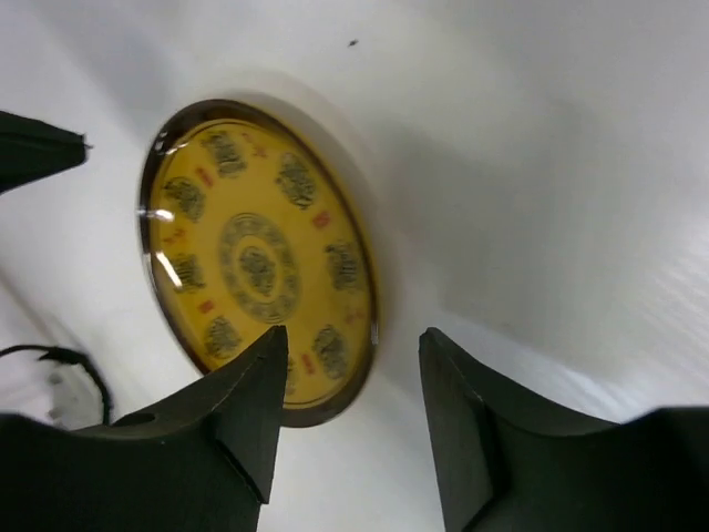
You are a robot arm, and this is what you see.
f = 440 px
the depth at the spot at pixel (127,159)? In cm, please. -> 25.1
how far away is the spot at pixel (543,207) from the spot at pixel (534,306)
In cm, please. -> 3.2
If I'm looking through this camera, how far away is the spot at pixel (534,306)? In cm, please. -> 14.2
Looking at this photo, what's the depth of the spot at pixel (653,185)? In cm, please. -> 11.4
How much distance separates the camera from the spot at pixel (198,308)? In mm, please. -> 243
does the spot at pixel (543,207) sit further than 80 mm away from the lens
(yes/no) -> yes
